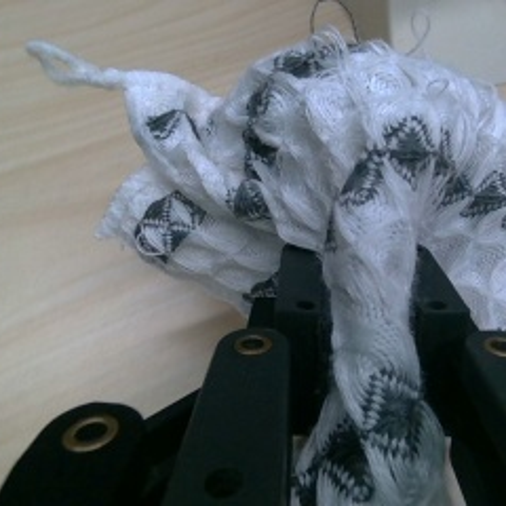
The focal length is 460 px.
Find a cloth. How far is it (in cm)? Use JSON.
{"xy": [361, 154], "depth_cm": 8.0}
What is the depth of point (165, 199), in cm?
10.1
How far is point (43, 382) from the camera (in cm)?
14.0
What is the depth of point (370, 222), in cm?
7.6
